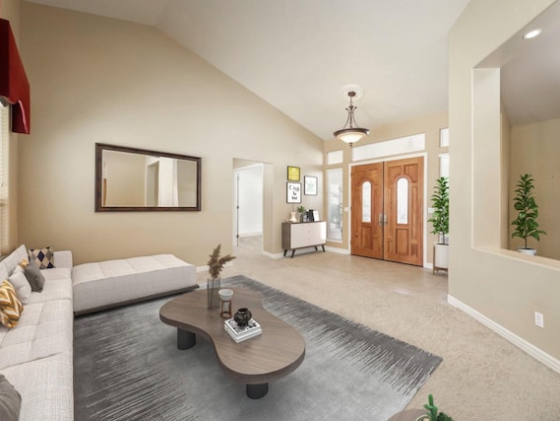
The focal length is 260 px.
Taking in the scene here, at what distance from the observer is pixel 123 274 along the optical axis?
3.13 meters

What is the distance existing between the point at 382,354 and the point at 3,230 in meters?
4.08

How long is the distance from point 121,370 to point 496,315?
134 inches

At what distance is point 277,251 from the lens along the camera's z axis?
20.1ft

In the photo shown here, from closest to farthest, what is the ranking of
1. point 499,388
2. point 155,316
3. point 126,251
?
point 499,388 → point 155,316 → point 126,251

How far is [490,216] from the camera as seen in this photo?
2874 millimetres

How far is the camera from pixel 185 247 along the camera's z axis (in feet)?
15.2

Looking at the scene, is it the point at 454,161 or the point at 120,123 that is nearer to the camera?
the point at 454,161

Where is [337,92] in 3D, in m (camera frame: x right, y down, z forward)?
(1.07, -2.21, 4.81)

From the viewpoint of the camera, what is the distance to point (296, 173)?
639 cm

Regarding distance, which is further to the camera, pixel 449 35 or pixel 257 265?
pixel 257 265

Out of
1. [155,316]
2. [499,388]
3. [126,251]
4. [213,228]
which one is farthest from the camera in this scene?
[213,228]

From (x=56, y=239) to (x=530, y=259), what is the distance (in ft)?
17.8

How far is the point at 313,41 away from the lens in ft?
12.5

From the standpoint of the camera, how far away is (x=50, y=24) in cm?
350

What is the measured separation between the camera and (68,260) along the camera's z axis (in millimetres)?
3451

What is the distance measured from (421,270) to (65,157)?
19.9ft

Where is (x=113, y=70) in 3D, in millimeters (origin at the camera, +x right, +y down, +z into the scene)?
(-2489, -2096, 3926)

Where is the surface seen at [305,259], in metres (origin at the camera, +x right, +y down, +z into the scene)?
(0.59, 1.11, 5.85)

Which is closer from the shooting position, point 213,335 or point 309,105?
point 213,335

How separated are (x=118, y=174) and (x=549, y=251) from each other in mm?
7259

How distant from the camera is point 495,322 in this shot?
2.54m

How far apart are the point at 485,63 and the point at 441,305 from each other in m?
2.80
